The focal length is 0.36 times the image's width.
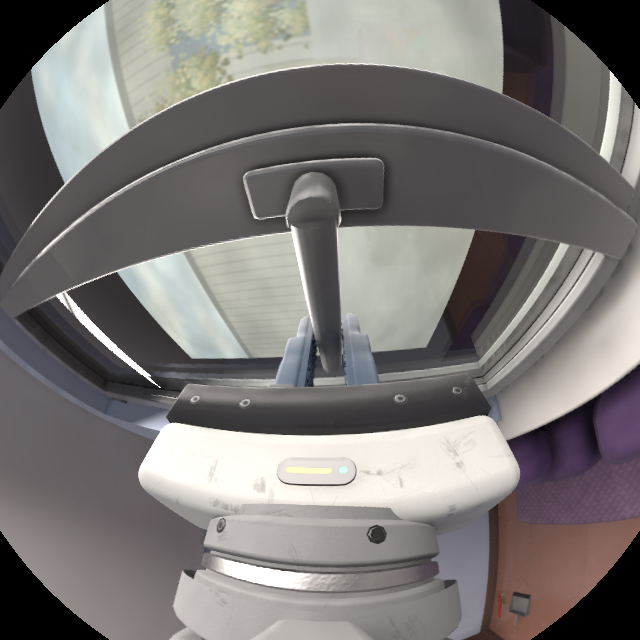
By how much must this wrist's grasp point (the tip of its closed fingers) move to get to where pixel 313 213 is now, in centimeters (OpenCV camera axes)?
(-0.9, -4.3, -8.8)

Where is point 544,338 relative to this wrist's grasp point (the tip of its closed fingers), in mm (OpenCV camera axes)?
(348, 24, 77)

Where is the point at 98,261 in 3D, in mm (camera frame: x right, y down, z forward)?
(-193, -51, 130)

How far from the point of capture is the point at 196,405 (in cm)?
7.0

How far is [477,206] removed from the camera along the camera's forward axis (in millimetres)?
108

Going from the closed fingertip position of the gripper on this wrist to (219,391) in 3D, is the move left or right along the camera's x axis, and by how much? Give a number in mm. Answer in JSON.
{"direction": "left", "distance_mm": 44}

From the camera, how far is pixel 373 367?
0.336 feet

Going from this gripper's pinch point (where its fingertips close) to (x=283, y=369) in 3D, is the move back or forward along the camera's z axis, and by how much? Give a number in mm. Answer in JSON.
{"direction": "back", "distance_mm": 57}

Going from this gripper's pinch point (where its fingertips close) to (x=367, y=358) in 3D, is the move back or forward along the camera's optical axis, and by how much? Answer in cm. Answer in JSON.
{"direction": "back", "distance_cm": 5.5}

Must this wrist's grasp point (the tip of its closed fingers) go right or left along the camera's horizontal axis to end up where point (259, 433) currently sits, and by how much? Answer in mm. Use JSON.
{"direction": "left", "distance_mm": 25}

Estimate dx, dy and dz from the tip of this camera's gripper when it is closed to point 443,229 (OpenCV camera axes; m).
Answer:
(1.167, -0.865, 1.698)

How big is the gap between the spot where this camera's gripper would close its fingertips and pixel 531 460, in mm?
695

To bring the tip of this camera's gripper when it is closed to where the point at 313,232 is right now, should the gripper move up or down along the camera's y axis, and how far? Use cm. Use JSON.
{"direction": "up", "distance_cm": 3.6}

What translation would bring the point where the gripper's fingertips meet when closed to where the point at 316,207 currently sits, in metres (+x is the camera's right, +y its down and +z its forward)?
(-0.008, -0.045, -0.090)

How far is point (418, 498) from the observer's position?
0.037 m

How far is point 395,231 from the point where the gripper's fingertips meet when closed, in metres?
2.056

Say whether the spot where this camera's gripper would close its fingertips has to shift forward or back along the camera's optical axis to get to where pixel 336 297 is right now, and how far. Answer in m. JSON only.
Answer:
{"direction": "back", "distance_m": 0.058}

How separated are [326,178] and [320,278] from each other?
0.045 metres

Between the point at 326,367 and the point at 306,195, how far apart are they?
0.121m
